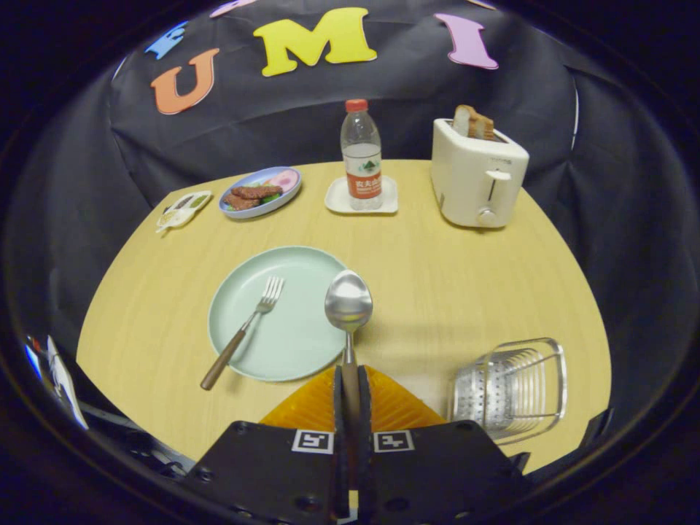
Q: From this vantage point, how far off is the plate at (296,351)? [mm]
A: 254
Q: From this vantage point, how far off is pixel (328,413)? [mm]
A: 84
Q: From this vantage point, how far off is pixel (537,368)? [mm]
A: 183
Q: From this vantage point, how far off is pixel (497,395)? [mm]
A: 166
Q: From this vantage point, how far off is pixel (227,134)? [mm]
A: 601
Q: From this vantage point, how far off is pixel (280,222)? [mm]
A: 446
Q: Let me know the depth of pixel (190,402). [mm]
A: 201
